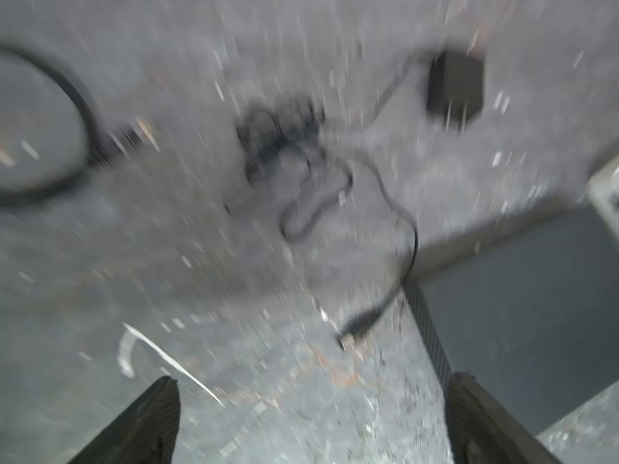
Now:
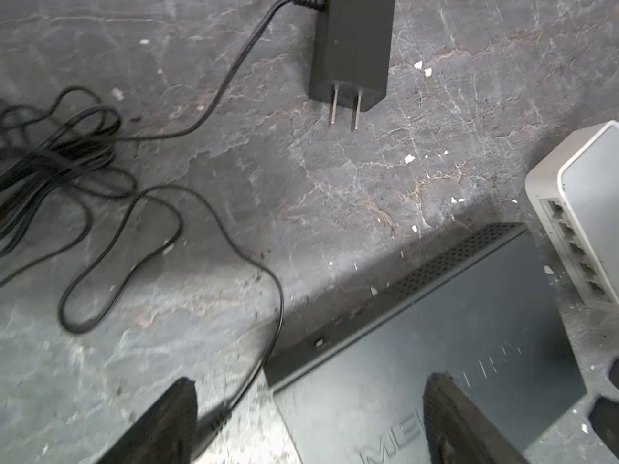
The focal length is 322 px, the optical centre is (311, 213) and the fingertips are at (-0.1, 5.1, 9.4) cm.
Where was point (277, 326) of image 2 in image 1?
[413, 258]
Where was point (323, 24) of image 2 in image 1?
[437, 74]
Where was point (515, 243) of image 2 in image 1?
[585, 218]
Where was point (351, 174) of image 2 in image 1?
[457, 166]
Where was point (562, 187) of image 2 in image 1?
out of view
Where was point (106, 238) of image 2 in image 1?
[307, 187]
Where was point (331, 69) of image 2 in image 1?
[449, 95]
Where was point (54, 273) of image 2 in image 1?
[279, 204]
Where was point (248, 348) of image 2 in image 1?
[390, 271]
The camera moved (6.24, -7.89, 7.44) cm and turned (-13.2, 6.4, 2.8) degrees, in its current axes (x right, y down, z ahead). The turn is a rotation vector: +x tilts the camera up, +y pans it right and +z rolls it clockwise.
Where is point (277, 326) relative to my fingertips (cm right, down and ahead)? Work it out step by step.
Same point in image 1: (413, 258)
Lens distortion: small
With the camera's turn undone = (413, 258) rotated by (13.2, -6.4, -2.8) degrees = (374, 179)
Shift in y = 179 - 326 = -147 px
Pixels from centre = 179 - 213 = -34 px
Depth = (focal length * move down - pixels from centre * move ahead) / shift = (322 * (-7.89) - (-34) * 7.44) / (-147) = (-2540.58 - (-252.96)) / (-147) = -2287.62 / (-147) = 15.6 cm
Right of the camera ≈ -1.6 cm
Down from the camera ≈ 5.1 cm
Offset = (right, down, depth) - fingertips = (-1.6, 5.1, 15.6) - (-0.1, 5.1, 9.4) = (-1.5, 0.0, 6.2) cm
Between the fingers? no
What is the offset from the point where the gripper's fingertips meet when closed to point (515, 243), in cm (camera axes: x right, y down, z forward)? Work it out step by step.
Same point in image 1: (585, 218)
Lens distortion: small
With the camera's turn undone = (585, 218) rotated by (13.2, -6.4, -2.8) degrees = (532, 133)
Shift in y = 133 - 243 = -110 px
Pixels from centre = 133 - 213 = -80 px
Depth = (focal length * move down - pixels from centre * move ahead) / shift = (322 * (-7.89) - (-80) * 7.44) / (-110) = (-2540.58 - (-595.2)) / (-110) = -1945.38 / (-110) = 17.7 cm
Right of the camera = (x - centre x) * depth / focal length = (515 - 311) * 17.7 / 322 = 11.2 cm
Down from the camera = (y - centre y) * depth / focal length = (243 - 213) * 17.7 / 322 = 1.6 cm
Offset = (right, down, depth) - fingertips = (11.2, 1.6, 17.7) - (-0.1, 5.1, 9.4) = (11.3, -3.5, 8.3) cm
Between the fingers? no
